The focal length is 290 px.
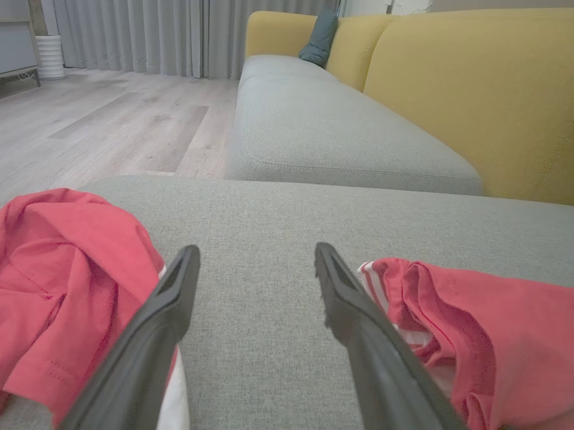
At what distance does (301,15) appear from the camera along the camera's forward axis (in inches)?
97.84

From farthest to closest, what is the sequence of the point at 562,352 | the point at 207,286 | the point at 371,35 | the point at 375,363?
the point at 371,35 > the point at 207,286 > the point at 562,352 > the point at 375,363

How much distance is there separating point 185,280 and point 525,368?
177 millimetres

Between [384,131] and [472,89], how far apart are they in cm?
27.4

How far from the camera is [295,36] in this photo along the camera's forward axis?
2472 millimetres

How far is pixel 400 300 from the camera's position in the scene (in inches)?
8.03

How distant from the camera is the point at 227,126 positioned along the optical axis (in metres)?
1.90

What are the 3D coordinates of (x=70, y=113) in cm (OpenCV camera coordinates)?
(-140.7, -67.0, 176.1)

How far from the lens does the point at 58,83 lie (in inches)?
95.71

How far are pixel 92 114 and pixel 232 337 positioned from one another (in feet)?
7.06

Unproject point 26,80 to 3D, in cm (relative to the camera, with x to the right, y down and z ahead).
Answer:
(-239.6, -125.1, 242.0)

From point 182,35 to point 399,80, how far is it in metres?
2.90

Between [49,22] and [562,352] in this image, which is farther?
[49,22]

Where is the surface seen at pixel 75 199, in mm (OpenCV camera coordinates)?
(-202, -15, 258)

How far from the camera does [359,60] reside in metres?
1.61

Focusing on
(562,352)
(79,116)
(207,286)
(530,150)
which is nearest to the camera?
(562,352)

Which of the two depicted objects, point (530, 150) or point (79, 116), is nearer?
point (530, 150)

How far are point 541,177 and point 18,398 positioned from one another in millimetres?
851

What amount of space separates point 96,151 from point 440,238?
1.50 metres

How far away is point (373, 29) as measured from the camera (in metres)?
1.53

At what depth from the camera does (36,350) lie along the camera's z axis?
12.8cm

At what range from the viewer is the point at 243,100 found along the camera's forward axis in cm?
109.9

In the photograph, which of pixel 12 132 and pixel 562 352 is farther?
pixel 12 132
